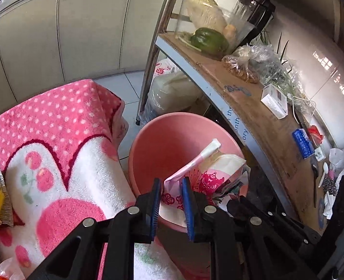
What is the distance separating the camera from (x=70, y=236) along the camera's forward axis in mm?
49

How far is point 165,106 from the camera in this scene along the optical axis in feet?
1.75

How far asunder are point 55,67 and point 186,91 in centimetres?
80.2

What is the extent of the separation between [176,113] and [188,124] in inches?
1.65

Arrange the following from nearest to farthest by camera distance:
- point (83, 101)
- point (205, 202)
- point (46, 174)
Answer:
point (205, 202) → point (46, 174) → point (83, 101)

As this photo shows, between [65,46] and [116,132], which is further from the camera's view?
[65,46]

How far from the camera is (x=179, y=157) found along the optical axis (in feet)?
1.30

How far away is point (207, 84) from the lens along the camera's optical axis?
0.32 metres

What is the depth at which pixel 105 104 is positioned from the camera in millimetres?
262

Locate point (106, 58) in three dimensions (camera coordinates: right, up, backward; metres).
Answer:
(-0.424, 0.529, -0.804)

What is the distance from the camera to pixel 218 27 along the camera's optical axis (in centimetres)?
32.4

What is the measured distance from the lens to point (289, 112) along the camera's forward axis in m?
0.35

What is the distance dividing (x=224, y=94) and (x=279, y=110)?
0.14 m

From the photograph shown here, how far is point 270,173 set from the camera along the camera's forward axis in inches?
9.43

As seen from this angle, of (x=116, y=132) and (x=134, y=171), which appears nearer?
(x=134, y=171)

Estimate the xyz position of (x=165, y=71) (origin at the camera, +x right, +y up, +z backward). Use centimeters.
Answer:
(-3.9, 38.7, -78.3)

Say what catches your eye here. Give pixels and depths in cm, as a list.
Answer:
- flattened pink carton (204, 171): 13.9 cm

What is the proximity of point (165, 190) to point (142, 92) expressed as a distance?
57.5 cm
